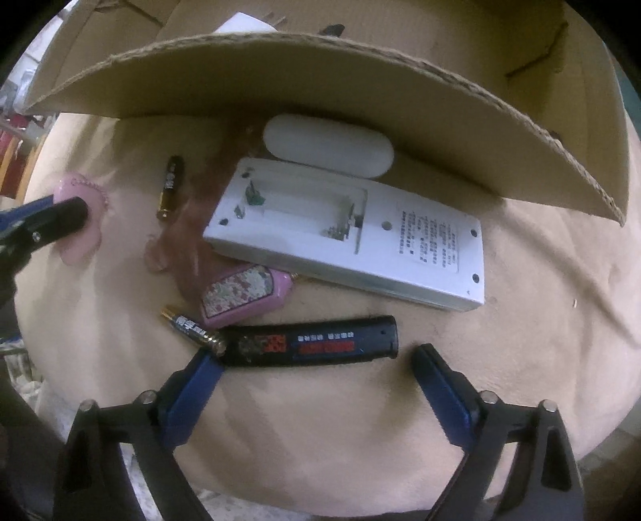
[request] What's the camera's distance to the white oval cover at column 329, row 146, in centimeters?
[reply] Approximately 8.6 centimeters
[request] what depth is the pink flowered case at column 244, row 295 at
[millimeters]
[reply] Approximately 105 millimeters
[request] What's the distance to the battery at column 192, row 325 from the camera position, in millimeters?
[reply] Approximately 104 millimeters
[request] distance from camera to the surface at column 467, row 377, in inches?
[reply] Approximately 4.2 inches
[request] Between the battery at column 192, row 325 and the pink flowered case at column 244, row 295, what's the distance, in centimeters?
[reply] Approximately 3.1 centimeters
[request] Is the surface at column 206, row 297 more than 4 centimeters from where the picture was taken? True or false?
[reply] True
